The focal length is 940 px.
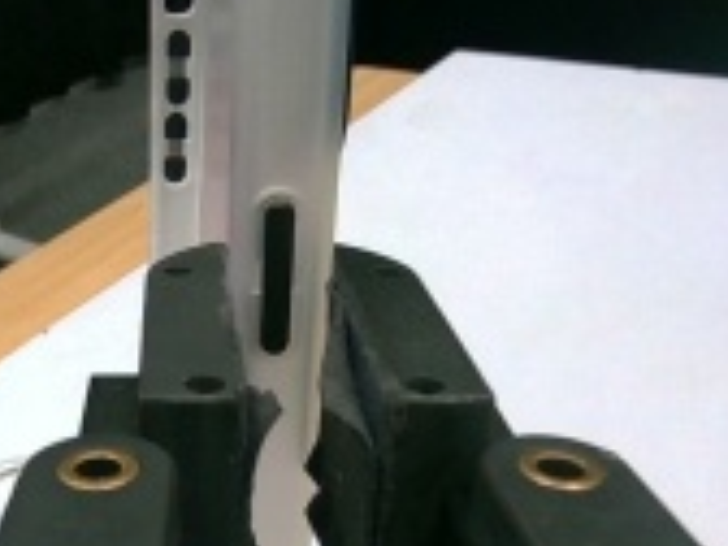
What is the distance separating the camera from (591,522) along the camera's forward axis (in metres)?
0.072

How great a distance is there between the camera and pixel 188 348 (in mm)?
88

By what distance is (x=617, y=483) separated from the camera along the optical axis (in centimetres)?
7.8

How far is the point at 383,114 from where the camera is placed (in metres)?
0.610

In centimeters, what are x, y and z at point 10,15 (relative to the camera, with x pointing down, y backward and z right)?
(-62.2, -222.1, -85.1)

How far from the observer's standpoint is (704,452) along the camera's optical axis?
338 millimetres

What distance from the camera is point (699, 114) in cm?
57.7

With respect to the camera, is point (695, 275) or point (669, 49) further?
point (669, 49)

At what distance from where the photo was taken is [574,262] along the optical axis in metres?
0.450

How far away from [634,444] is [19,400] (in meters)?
0.238

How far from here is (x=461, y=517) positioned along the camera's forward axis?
0.276 feet

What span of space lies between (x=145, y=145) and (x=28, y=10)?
469 mm

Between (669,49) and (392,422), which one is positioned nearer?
(392,422)

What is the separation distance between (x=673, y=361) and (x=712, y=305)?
0.045 meters

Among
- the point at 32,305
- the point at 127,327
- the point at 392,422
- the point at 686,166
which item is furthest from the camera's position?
the point at 686,166

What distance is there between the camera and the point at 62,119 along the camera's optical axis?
7.759 feet

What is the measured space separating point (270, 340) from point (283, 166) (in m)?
0.018

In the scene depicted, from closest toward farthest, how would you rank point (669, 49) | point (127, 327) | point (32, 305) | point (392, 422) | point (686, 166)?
point (392, 422), point (127, 327), point (32, 305), point (686, 166), point (669, 49)

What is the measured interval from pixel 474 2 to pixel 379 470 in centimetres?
116.4

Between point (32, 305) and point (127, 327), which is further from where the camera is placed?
point (32, 305)

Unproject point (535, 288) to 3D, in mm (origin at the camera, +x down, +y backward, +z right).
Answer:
(8, -433, 73)

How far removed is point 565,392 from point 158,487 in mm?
313

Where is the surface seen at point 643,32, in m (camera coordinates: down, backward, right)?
(-0.238, -1.028, 0.272)
